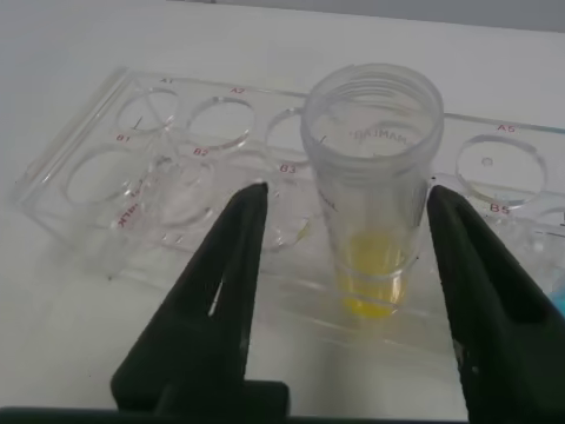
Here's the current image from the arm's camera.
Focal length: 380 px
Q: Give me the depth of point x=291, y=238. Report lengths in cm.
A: 20.6
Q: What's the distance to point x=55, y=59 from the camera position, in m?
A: 0.344
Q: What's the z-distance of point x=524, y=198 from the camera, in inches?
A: 7.9
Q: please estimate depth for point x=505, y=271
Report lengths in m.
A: 0.092
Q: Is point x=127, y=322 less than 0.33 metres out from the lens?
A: Yes
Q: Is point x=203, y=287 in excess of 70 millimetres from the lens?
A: Yes
